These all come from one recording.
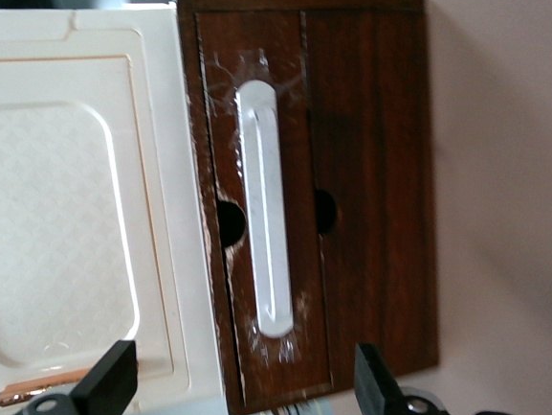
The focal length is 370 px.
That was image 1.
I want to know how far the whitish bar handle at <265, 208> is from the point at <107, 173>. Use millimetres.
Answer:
129
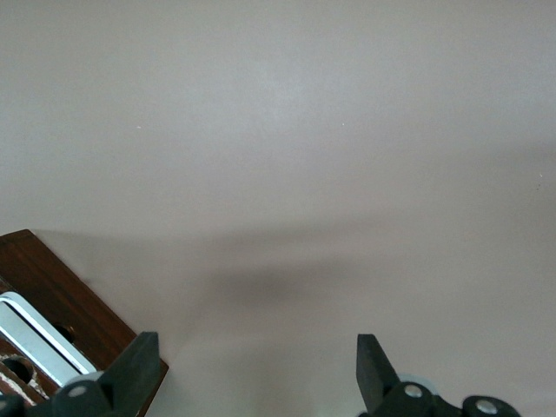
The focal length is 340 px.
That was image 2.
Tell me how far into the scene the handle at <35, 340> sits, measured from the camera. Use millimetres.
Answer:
441
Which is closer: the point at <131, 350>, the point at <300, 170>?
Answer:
point at <131, 350>
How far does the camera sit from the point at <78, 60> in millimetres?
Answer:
527
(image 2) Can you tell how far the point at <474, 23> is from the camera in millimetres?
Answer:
522
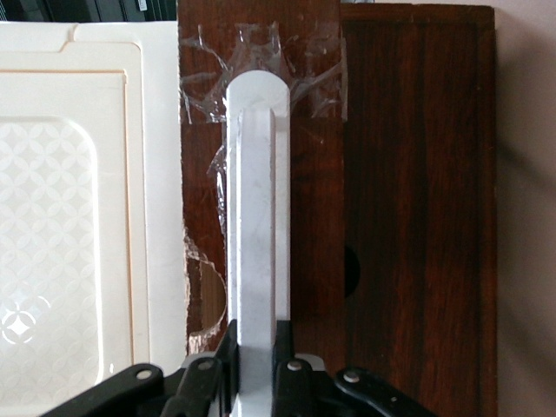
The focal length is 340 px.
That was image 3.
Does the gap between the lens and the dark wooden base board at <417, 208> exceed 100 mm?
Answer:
Yes.
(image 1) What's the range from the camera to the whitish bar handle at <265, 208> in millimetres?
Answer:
299
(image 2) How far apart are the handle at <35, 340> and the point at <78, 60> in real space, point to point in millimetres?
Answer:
417
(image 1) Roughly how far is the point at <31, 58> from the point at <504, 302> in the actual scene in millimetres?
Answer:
398
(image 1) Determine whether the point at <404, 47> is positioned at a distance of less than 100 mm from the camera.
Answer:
No.
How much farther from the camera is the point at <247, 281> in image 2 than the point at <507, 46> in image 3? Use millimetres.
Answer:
391
